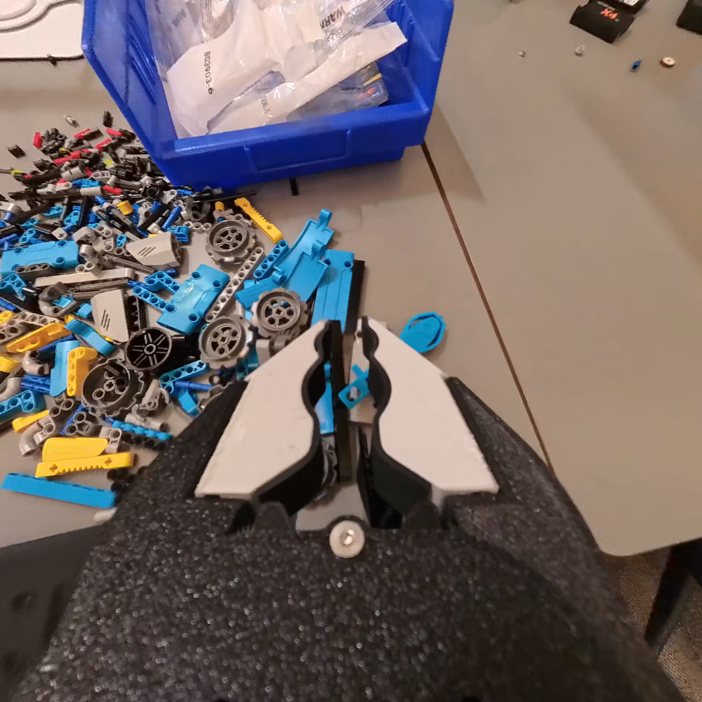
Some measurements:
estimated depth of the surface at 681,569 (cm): 58.8
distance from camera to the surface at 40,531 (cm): 17.4
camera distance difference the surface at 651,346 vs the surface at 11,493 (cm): 3.4
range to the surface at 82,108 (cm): 29.2
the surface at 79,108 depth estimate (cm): 29.2
